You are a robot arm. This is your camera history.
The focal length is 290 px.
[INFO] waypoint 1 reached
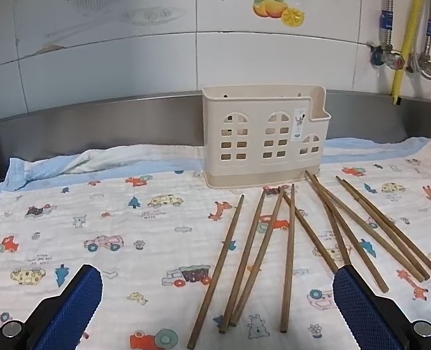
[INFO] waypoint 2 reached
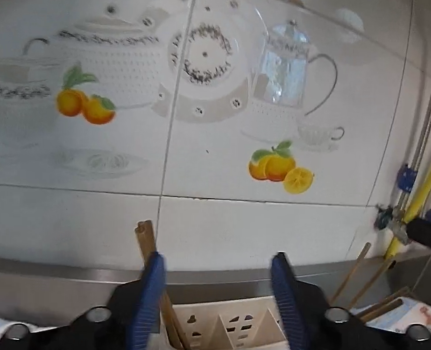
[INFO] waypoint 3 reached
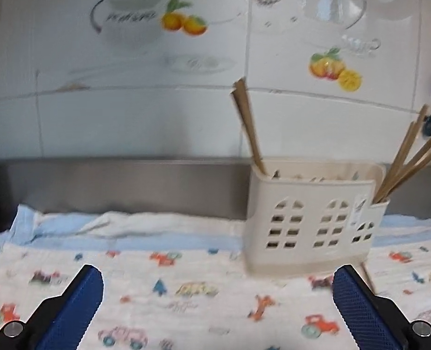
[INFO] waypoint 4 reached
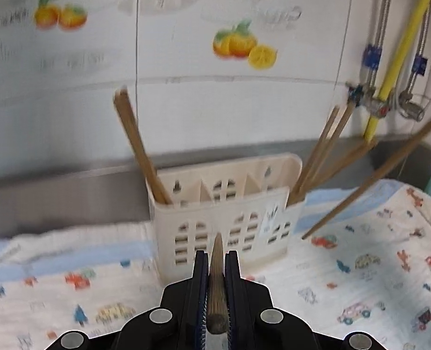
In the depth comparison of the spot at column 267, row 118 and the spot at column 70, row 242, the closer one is the spot at column 70, row 242.
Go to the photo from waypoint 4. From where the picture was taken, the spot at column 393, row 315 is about 31.6 centimetres away.
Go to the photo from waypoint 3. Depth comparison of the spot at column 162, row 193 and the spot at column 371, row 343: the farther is the spot at column 162, row 193.
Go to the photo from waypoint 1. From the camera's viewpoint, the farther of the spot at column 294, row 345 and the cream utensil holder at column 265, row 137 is the cream utensil holder at column 265, row 137.
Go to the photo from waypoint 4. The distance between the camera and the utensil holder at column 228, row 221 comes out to 30.7 centimetres.
